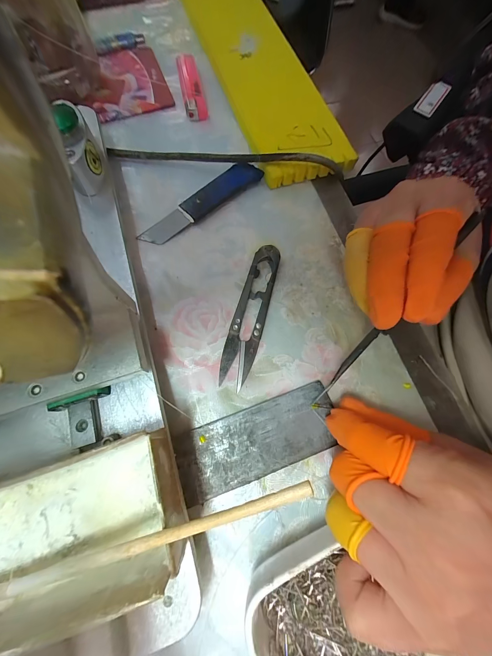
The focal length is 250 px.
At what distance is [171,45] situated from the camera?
30.4 cm

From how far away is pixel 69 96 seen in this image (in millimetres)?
224

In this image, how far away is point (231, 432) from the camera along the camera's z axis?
0.150 metres

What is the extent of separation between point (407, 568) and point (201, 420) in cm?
11.1

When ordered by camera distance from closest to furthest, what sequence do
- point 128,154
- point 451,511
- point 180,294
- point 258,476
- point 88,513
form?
point 451,511 < point 88,513 < point 258,476 < point 180,294 < point 128,154

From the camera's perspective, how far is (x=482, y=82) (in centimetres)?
20.8

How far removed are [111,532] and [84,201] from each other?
20.0 centimetres

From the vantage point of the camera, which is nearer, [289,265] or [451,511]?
[451,511]

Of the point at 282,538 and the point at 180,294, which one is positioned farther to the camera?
the point at 180,294

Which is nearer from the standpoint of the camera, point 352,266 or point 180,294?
point 352,266

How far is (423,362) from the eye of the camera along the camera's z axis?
0.560ft

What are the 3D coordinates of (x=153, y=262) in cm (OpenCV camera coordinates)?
(-6.8, -4.8, 18.5)

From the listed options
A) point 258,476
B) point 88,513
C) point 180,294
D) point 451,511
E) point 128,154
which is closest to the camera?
point 451,511

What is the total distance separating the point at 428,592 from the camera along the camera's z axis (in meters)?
0.088

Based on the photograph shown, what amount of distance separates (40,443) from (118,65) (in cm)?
35.0

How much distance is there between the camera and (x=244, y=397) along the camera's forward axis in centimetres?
16.0

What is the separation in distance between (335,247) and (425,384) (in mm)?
116

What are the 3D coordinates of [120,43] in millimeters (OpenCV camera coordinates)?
(-130, -294, 259)

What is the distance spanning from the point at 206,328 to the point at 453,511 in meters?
0.144

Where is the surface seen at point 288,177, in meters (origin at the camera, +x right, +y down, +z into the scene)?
(0.035, -0.124, 0.207)

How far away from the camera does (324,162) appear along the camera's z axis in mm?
203

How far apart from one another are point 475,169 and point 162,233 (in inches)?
8.94

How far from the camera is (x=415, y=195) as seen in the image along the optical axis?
13.9 centimetres
